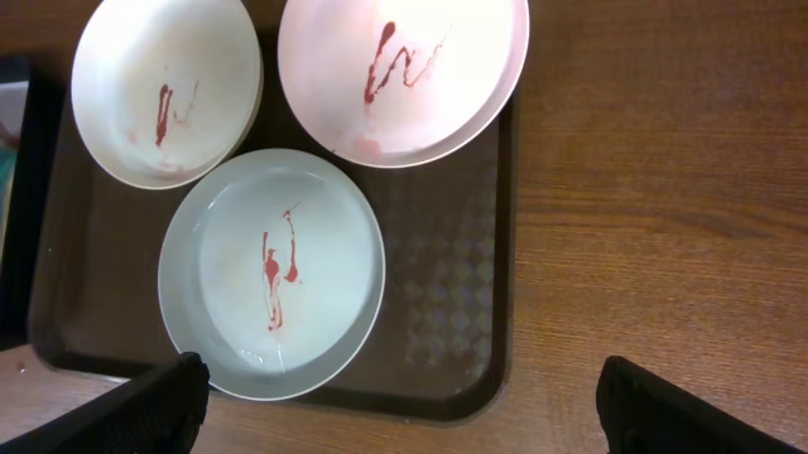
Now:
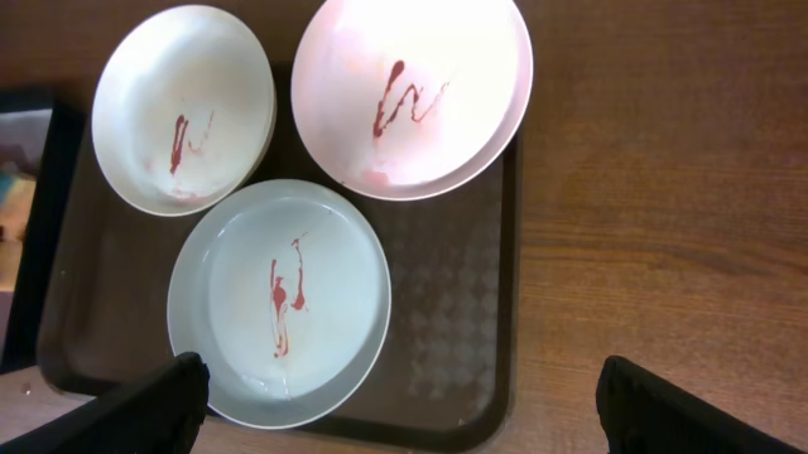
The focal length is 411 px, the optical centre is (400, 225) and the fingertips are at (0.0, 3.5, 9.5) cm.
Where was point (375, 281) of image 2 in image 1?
[368, 252]
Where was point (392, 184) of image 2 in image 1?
[384, 152]
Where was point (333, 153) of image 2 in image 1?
[324, 121]
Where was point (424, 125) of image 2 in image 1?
[417, 89]
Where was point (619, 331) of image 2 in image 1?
[616, 296]
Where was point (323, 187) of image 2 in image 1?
[314, 156]
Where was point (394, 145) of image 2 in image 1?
[386, 111]
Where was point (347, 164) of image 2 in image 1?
[338, 132]
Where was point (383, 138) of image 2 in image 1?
[374, 104]
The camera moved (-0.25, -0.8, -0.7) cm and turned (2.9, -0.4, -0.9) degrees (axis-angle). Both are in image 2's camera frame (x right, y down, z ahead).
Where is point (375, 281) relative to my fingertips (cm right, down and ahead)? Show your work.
Same point in image 1: (368, 252)
Lens distortion: small
Without the rotation = (368, 252) rotated by (-2.9, 0.4, 0.9) degrees = (370, 272)
Shift in y = 272 − 281 = -9 px, too small to triangulate
Depth by eye ≈ 31.3 cm
Right of the camera = (x − centre x) × depth ÷ focal length = (375 − 400) × 31.3 ÷ 411 = -1.9 cm
Down from the camera = (y − centre y) × depth ÷ focal length = (281 − 225) × 31.3 ÷ 411 = 4.3 cm
Offset = (right, down, depth) − fingertips = (-1.9, 4.3, 31.3) − (0.0, 3.5, 9.5) = (-1.9, 0.8, 21.8) cm
Between the fingers? no
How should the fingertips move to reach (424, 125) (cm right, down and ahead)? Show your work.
Same point in image 1: (417, 89)
Lens distortion: small
Without the rotation = (417, 89) rotated by (-2.9, 0.4, 0.9) degrees = (422, 112)
Shift in y = 112 − 125 = -13 px
Pixels from centre = 112 − 225 = -113 px
Depth = (focal length × move down − pixels from centre × move ahead) ÷ shift = (411 × (-0.8) − (-113) × (-0.7)) ÷ (-13) = (-328.8 − 79.1) ÷ (-13) = -407.9 ÷ (-13) = 31.4 cm
Right of the camera = (x − centre x) × depth ÷ focal length = (424 − 400) × 31.4 ÷ 411 = 1.8 cm
Down from the camera = (y − centre y) × depth ÷ focal length = (125 − 225) × 31.4 ÷ 411 = -7.6 cm
Offset = (right, down, depth) − fingertips = (1.8, -7.6, 31.4) − (0.0, 3.5, 9.5) = (1.8, -11.1, 21.9) cm
Between the fingers? no
